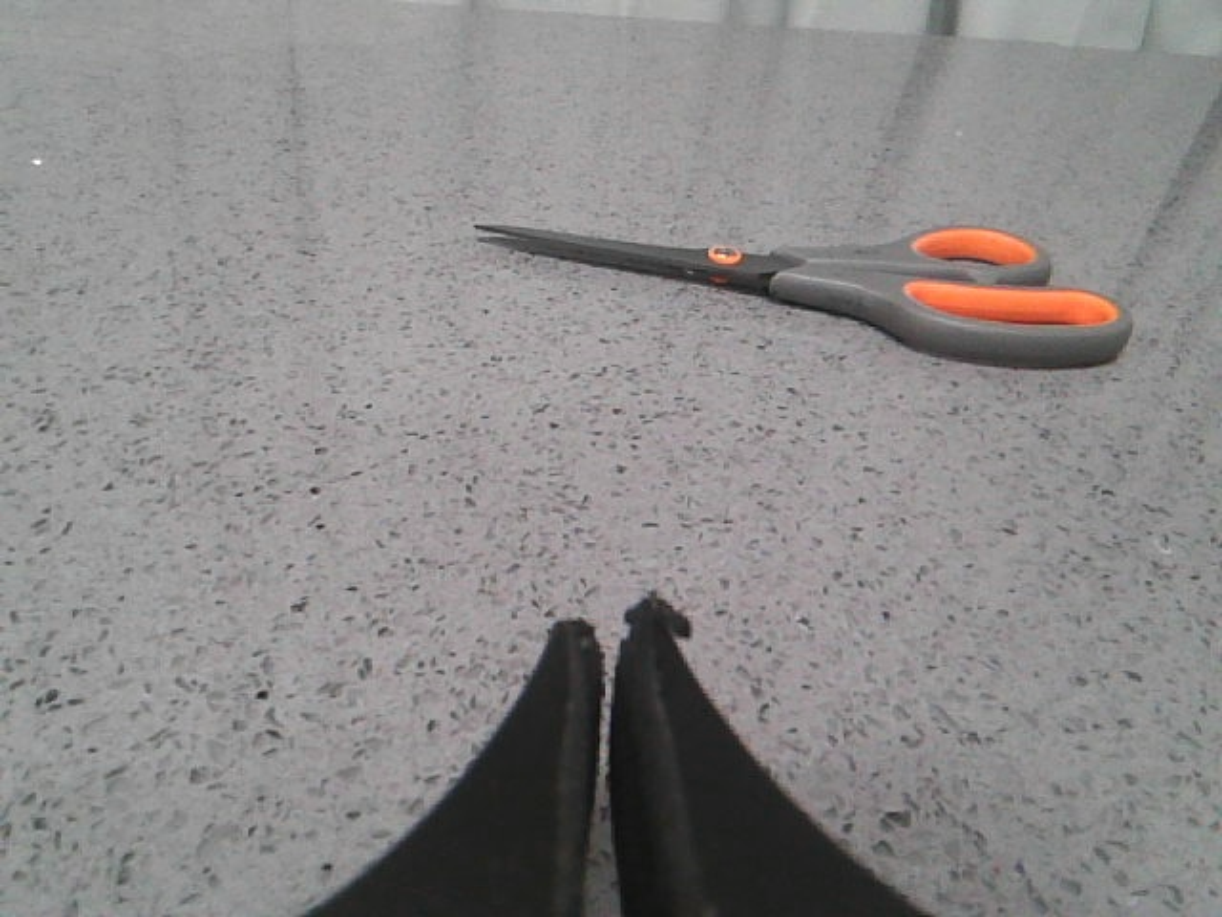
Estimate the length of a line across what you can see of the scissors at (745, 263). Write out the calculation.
Physical span ≈ 20.0 cm
Edge pixels: (477, 228), (1129, 315)
Apparent span = sqrt((1129 - 477)^2 + (315 - 228)^2) = 658 px
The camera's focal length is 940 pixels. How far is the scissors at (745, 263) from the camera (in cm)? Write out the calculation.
Distance from the camera = focal length * physical span / apparent span = 940 * 20.0 / 658 = 28.6 cm
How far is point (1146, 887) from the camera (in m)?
0.144
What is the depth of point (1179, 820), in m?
0.154
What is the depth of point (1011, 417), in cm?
24.9
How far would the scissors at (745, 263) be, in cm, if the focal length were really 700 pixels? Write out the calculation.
Distance from the camera = focal length * physical span / apparent span = 700 * 20.0 / 658 = 21.3 cm
